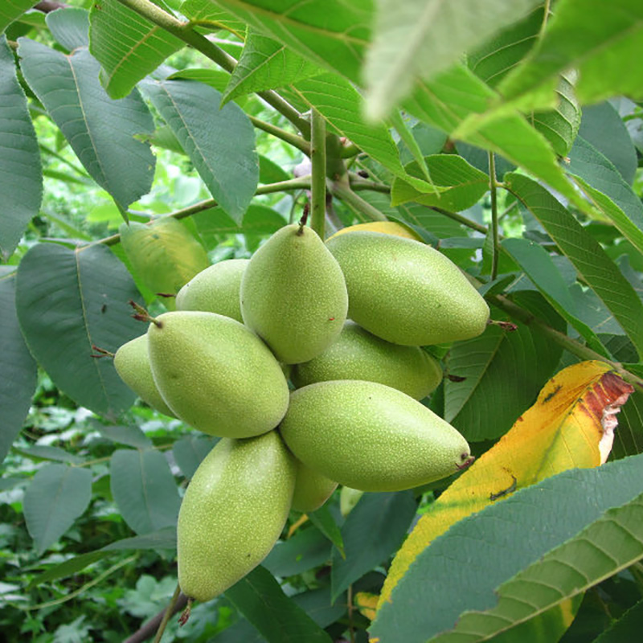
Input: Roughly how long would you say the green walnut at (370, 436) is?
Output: About 0.055 m.
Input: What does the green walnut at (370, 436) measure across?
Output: About 0.031 m.
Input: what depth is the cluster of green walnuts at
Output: About 0.325 m.
